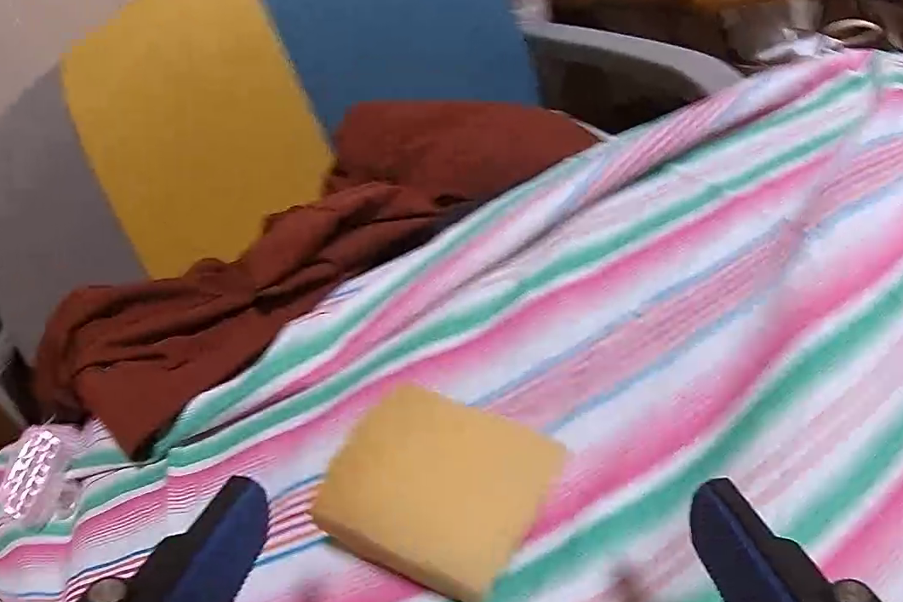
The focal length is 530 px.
Prompt: Test: the yellow sponge width greater than 2 inches?
Response: yes

Prompt: Tell me the distance from the viewpoint to the yellow sponge. Answer in inches.
Response: 6.6 inches

Prompt: Tell me how far into the scene the striped cloth sits, measured from the camera. Answer in inches.
Response: 7.6 inches

Prompt: If you measured straight from the striped cloth @ (865,288) to the yellow sponge @ (436,487) with a ruler, what would you get (inches)?
Response: 8.1 inches

